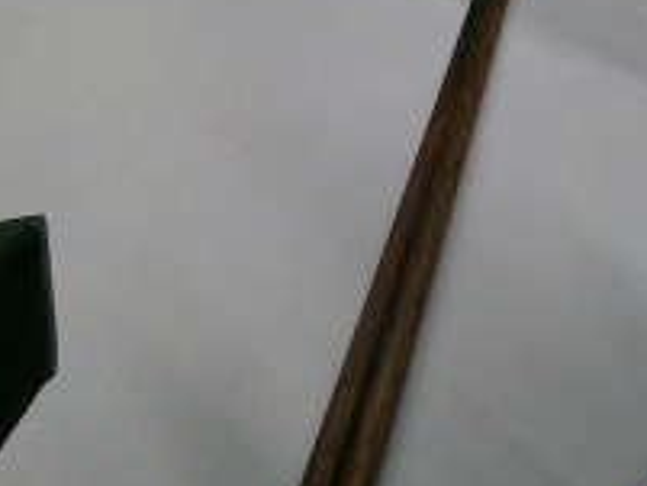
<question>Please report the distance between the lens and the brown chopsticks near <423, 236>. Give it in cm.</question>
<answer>15 cm</answer>
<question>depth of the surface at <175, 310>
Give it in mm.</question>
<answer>152 mm</answer>
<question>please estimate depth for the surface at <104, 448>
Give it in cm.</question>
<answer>14 cm</answer>
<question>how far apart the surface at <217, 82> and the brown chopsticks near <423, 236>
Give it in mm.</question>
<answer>77 mm</answer>
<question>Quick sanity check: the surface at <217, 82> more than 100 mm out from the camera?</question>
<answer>yep</answer>
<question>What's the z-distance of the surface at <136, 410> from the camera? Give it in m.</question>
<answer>0.14 m</answer>
